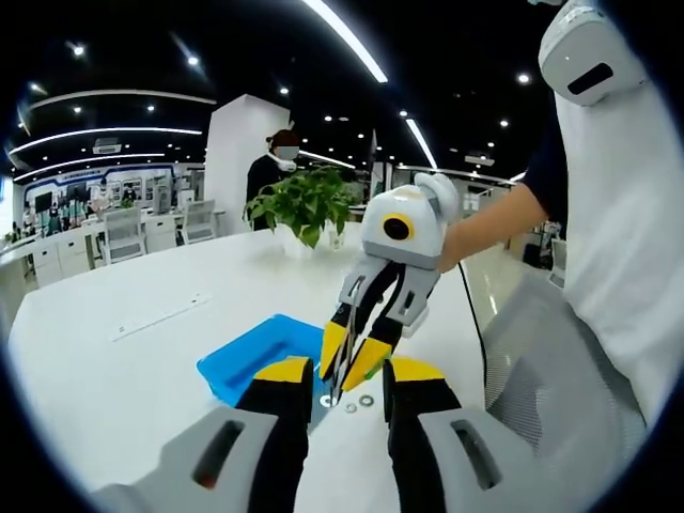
camera range gap the spot at column 199, row 161 over the spot at column 338, row 285: 428 cm.
the spot at column 199, row 161 distance from the spot at column 368, row 298: 675 cm.
more distant: the spot at column 368, row 298 or the spot at column 324, row 341: The spot at column 368, row 298.
the spot at column 248, row 406 z-depth: 6 cm.
the spot at column 342, row 251 distance from lens: 95 cm.
distance from the spot at column 338, row 285 to the spot at column 342, row 251: 35 cm.
the spot at column 377, row 444 camera depth: 18 cm.
